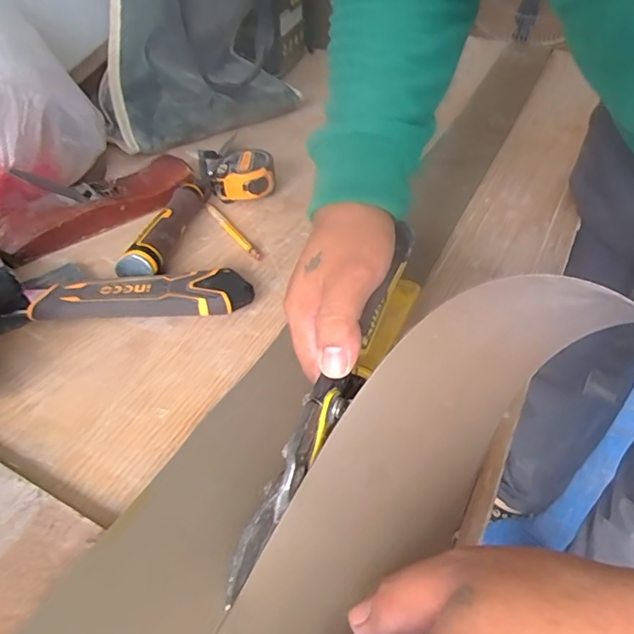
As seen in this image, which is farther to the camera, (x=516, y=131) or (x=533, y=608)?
(x=516, y=131)

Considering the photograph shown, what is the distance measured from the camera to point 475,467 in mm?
283

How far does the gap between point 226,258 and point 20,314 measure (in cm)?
17.3

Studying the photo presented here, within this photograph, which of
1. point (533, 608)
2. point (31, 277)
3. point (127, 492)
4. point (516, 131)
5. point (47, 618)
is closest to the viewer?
point (533, 608)

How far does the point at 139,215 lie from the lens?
502 mm

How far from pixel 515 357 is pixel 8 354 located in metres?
0.351

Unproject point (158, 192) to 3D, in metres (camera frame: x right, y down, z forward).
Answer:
(-0.159, -0.125, 0.502)

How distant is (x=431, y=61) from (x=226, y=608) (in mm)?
335

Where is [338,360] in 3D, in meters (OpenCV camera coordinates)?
(0.012, 0.024, 0.272)

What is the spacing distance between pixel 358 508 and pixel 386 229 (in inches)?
6.22

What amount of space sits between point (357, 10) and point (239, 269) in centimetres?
22.4

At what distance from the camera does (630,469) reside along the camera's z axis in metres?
0.558

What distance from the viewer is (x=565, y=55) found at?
927 millimetres

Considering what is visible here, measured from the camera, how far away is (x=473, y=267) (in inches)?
18.18

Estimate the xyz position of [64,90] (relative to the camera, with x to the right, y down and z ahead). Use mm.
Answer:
(-196, -176, 391)

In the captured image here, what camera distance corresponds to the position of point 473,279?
1.480ft

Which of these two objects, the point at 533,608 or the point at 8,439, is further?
the point at 8,439

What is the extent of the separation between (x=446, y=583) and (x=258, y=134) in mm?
600

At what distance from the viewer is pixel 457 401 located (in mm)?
280

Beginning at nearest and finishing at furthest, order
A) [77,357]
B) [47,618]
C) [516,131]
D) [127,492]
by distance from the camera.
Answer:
[47,618]
[127,492]
[77,357]
[516,131]

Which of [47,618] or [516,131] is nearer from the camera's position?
[47,618]

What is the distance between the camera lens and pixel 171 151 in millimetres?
605

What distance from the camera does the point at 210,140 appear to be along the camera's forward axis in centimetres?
63.2
